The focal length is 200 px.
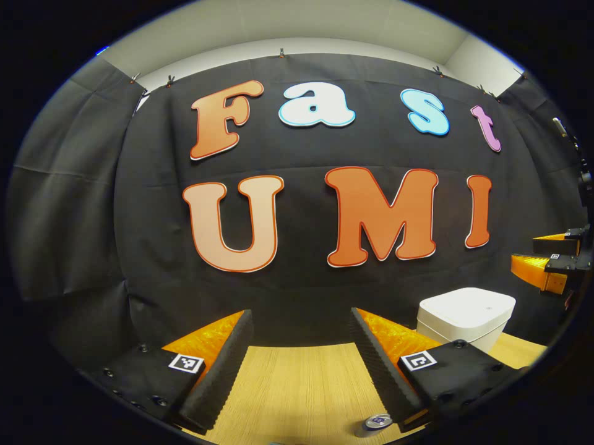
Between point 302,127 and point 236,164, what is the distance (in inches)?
9.79

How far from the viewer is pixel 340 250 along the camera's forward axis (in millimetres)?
542

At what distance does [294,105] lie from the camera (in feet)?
1.88

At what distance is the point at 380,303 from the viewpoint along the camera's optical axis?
545 millimetres

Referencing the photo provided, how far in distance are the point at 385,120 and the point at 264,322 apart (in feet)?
2.83

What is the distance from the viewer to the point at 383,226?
530 mm

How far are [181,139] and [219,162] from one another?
0.23m

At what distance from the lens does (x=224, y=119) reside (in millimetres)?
587

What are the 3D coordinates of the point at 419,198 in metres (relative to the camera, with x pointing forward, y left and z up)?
(0.517, -0.371, 0.084)

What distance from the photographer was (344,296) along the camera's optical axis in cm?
55.3

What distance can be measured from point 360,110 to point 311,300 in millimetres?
724

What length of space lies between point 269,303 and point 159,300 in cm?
40.2

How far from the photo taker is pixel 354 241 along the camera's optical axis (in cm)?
53.8

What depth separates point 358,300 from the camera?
0.55 m

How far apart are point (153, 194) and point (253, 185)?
0.37 m

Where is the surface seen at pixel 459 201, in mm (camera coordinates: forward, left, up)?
(495, -540, 83)

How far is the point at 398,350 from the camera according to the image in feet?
0.23

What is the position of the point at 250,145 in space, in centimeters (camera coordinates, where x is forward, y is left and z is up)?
(56.8, 14.5, 27.5)
